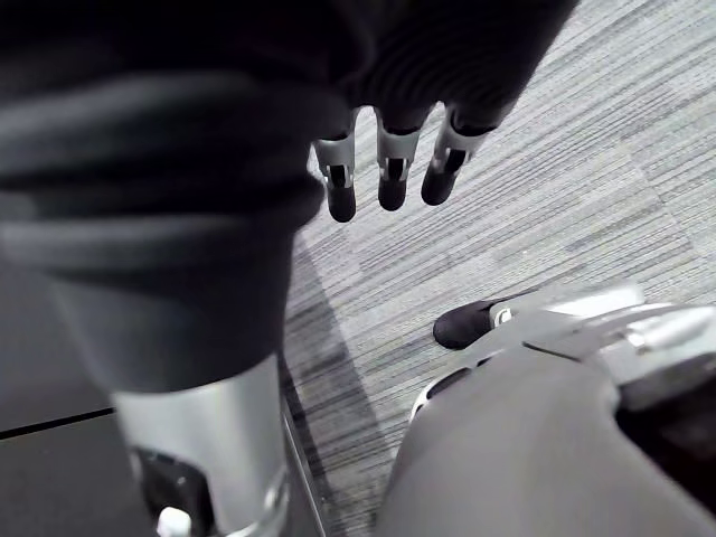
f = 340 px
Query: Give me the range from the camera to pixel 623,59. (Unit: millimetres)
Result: 548 mm
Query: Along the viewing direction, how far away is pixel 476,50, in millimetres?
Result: 65 mm
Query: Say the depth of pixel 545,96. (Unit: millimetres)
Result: 590 mm
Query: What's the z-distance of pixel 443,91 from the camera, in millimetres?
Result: 76 mm
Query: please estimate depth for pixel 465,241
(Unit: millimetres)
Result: 630 mm
